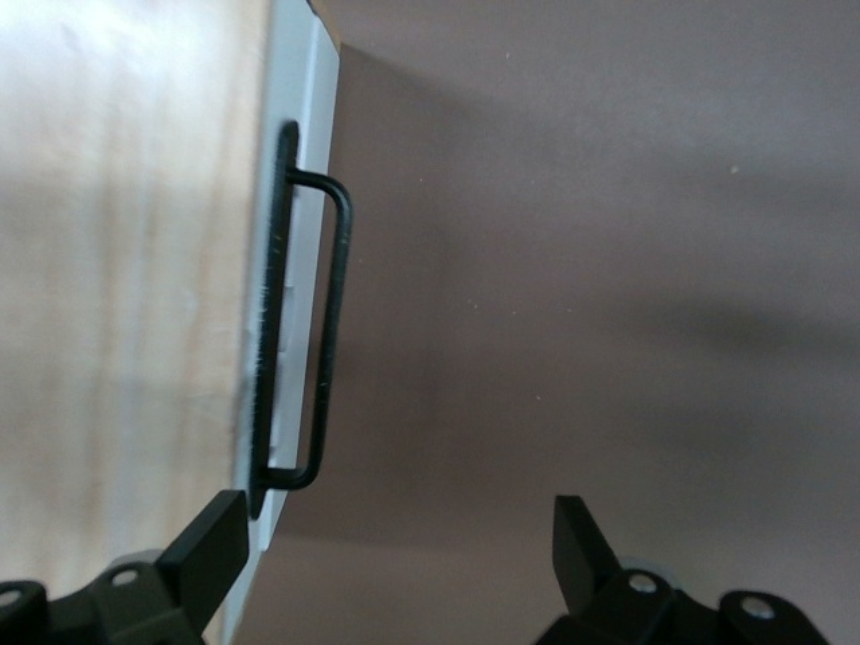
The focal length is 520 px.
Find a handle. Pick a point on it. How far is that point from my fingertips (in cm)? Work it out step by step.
Where the fingertips would meet: at (401, 525), depth: about 16.4 cm
Handle: at (266, 477), depth: about 24.2 cm
Forward = object depth - fingertip depth = 24.2 - 16.4 = 7.8 cm
Right of the fingertips: about -6.8 cm
Down from the fingertips: about 0.7 cm
Total distance = sqrt(forward^2 + right^2 + down^2) = sqrt(7.8^2 + (-6.8)^2 + 0.7^2) = 10.4 cm
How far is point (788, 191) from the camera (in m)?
0.41
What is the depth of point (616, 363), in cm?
44.5
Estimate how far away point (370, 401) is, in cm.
44.1
